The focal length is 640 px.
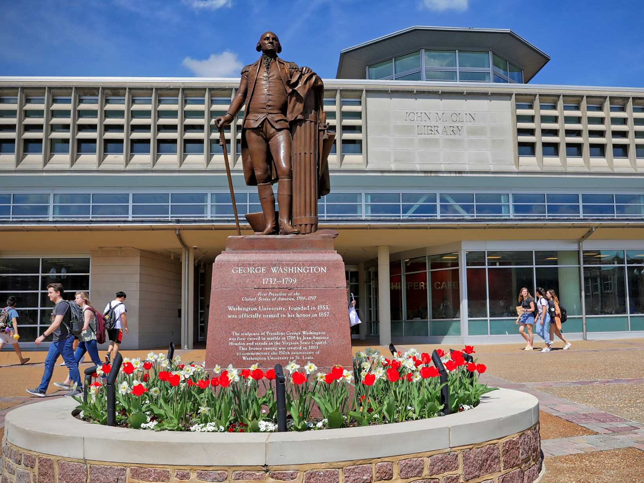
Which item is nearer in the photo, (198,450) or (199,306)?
(198,450)

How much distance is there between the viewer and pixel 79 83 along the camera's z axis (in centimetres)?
2675

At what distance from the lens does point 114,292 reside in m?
22.5

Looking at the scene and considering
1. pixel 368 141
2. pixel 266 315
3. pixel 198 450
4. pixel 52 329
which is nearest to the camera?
pixel 198 450

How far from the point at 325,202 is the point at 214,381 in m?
20.1

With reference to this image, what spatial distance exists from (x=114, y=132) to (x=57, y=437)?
2442 centimetres

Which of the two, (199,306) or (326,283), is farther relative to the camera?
(199,306)

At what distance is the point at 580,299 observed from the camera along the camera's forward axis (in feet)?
70.1

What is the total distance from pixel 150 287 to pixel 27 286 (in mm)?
4128

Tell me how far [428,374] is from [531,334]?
13.8 m

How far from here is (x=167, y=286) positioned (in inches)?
986

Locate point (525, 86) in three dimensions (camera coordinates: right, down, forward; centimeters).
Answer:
(880, -668, 2696)

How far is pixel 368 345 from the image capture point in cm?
2130

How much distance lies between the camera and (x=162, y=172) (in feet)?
86.2

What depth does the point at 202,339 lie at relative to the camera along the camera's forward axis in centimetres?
2865

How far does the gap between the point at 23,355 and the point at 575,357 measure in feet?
52.4

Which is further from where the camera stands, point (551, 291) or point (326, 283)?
point (551, 291)

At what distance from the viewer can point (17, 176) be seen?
26381mm

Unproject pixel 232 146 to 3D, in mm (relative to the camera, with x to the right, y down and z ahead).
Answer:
(-3709, -3959, 26941)

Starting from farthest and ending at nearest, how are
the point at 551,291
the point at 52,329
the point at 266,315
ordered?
the point at 551,291 > the point at 52,329 > the point at 266,315

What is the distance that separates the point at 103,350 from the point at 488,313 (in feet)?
42.1

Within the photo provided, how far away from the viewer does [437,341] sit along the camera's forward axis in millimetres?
21988

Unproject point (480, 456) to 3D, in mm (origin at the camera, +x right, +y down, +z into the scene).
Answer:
(1058, 1431, 4182)
